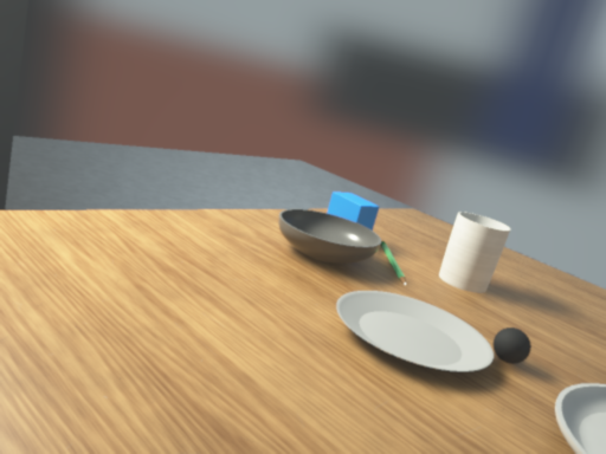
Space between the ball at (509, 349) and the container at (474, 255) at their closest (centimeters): 15.6
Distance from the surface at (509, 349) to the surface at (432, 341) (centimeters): 6.5
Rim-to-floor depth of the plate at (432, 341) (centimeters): 1.0
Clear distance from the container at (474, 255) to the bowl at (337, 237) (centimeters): 9.0
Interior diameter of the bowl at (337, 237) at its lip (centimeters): 11.7
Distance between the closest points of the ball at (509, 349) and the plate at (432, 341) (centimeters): 0.6
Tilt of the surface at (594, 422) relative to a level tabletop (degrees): 0
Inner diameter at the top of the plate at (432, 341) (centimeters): 13.7
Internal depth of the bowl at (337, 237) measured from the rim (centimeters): 3.0
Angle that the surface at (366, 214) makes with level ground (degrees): 90
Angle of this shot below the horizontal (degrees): 15
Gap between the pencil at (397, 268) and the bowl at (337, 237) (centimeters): 3.4
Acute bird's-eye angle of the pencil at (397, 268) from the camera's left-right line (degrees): 88
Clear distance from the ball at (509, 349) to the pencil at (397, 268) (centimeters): 13.2
